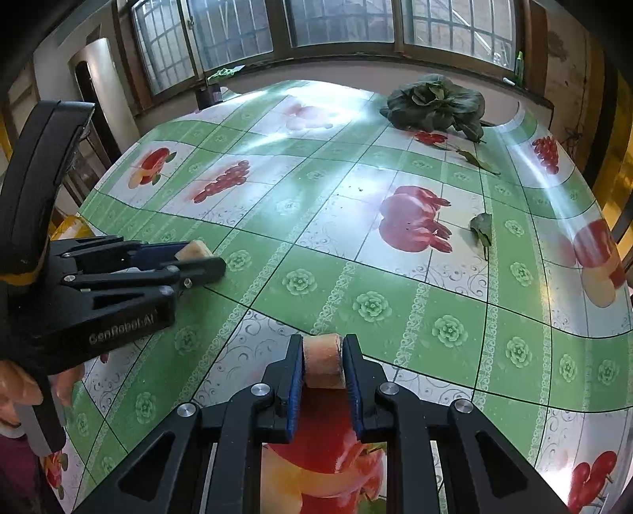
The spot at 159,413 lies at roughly 113 millimetres from the camera.
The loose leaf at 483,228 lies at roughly 169 millimetres from the camera.
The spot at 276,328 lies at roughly 143 millimetres from the camera.
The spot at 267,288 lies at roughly 161 millimetres from the camera.
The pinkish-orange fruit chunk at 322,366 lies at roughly 110 millimetres from the camera.
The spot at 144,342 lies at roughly 145 millimetres from the camera.
